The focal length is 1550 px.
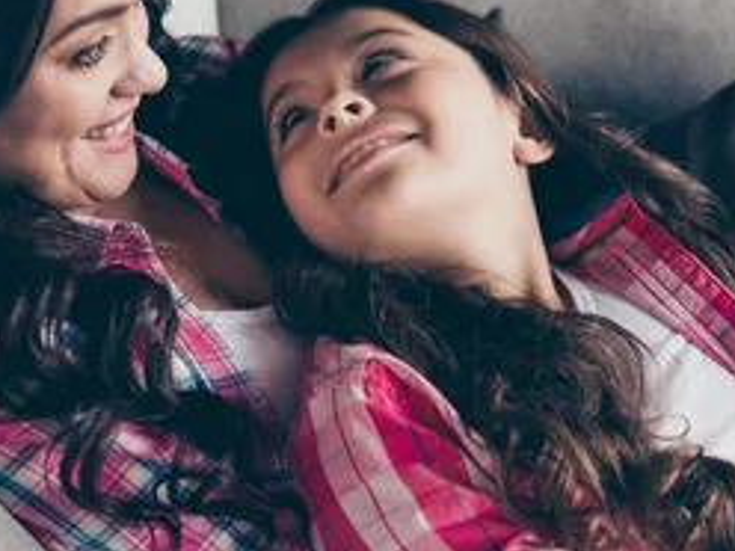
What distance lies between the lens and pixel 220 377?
1.10 metres

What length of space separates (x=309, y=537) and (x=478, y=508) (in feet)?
0.48

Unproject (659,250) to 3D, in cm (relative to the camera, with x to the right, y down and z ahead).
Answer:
(24, -2, 127)

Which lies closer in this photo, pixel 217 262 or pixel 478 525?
pixel 478 525

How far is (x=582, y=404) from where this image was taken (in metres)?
1.06

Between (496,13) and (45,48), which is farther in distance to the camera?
(496,13)

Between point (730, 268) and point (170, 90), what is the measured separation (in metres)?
0.52

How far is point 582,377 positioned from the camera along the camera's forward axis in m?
1.09

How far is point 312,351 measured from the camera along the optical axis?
1.14 meters

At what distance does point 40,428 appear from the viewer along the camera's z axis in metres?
1.01

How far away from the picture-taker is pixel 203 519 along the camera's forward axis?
3.30 feet

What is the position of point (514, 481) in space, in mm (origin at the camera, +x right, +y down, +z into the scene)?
(94, 132, 1013)

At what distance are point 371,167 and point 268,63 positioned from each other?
0.21 meters

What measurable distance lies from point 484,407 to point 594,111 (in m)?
0.62

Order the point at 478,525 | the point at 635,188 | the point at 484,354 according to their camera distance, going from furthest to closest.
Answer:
the point at 635,188 > the point at 484,354 > the point at 478,525

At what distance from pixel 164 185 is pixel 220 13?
42cm

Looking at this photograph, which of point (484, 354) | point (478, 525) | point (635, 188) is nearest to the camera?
point (478, 525)

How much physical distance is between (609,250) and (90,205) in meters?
0.43

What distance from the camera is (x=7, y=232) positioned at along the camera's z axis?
42.9 inches

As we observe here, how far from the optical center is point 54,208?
3.76 feet

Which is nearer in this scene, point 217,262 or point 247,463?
point 247,463

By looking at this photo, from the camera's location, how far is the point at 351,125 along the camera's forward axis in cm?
119

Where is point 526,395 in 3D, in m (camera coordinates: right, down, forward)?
(0.11, 0.08, 1.06)
